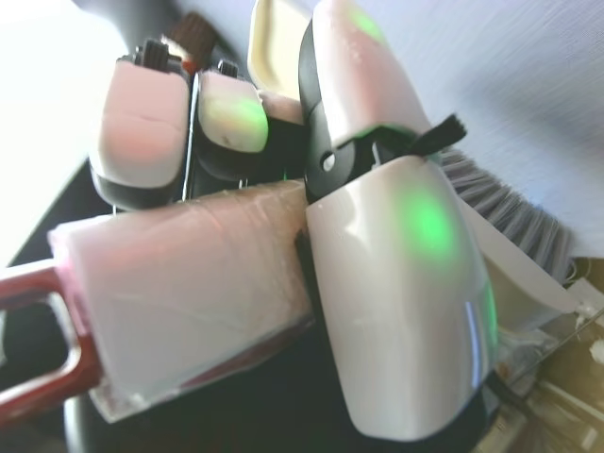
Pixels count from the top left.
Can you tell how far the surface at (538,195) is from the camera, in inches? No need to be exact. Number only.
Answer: 10
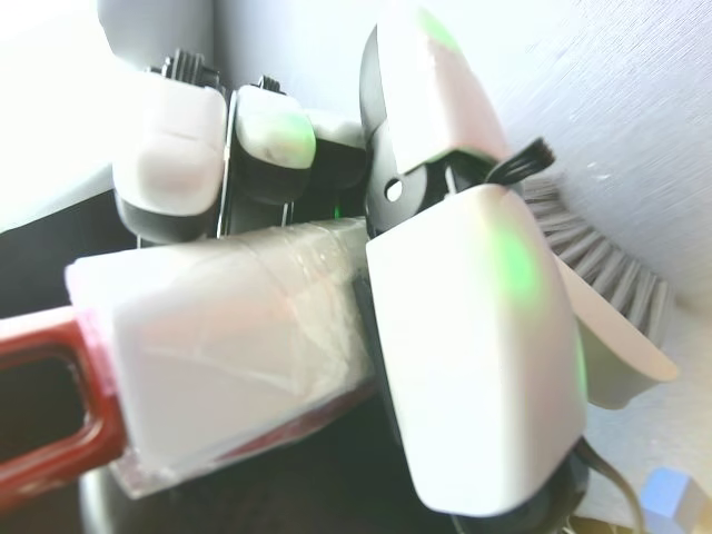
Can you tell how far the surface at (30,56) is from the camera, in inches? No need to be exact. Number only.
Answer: 11
